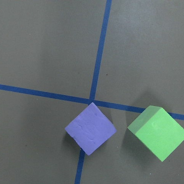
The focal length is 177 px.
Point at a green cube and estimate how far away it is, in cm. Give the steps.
Pixel: (157, 132)
Endpoints: (140, 113), (175, 148)
Apparent size = sqrt((175 - 140)^2 + (148 - 113)^2) = 49 px
Physical size: about 7.9 cm
Distance from the camera = focal length * physical size / apparent size = 177 * 7.9 / 49 = 28.5 cm
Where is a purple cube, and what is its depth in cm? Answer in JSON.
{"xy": [90, 128], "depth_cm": 28.1}
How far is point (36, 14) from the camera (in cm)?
34.6
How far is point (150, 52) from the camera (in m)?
0.337
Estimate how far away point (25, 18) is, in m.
0.346
